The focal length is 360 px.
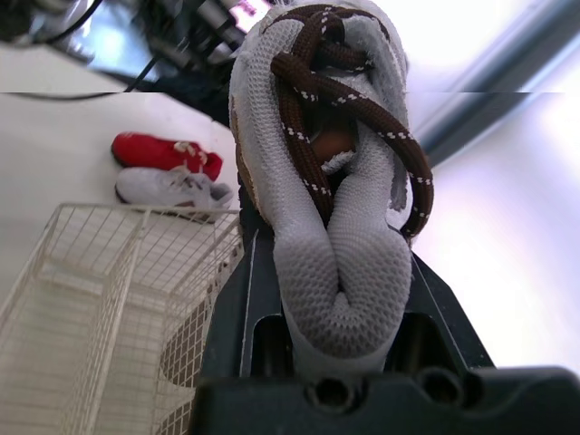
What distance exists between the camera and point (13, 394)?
286mm

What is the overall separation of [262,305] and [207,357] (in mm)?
13

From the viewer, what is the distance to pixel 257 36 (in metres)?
0.08

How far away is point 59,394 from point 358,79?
0.36 m

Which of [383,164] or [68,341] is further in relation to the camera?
[68,341]

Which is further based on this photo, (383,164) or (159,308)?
(159,308)

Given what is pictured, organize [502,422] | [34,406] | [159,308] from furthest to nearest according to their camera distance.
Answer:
[159,308] > [34,406] > [502,422]

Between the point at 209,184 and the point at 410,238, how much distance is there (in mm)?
482

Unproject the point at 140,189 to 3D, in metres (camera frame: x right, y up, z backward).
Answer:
(-0.200, 0.037, -0.469)

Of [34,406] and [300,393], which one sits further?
[34,406]

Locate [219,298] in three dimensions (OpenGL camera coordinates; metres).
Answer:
(-0.013, -0.015, -0.066)

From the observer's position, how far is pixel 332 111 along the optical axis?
0.07 metres

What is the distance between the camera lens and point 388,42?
0.264 feet

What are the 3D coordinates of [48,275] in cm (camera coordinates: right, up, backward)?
(-25.0, -6.0, -36.0)

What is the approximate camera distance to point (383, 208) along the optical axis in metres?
0.07

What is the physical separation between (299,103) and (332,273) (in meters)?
0.04

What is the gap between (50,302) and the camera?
345mm

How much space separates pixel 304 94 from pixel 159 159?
0.49 metres

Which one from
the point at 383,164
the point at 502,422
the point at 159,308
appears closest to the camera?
the point at 502,422

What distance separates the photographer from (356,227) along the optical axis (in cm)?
6.4

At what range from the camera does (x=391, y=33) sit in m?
0.09

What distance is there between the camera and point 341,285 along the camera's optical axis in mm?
63
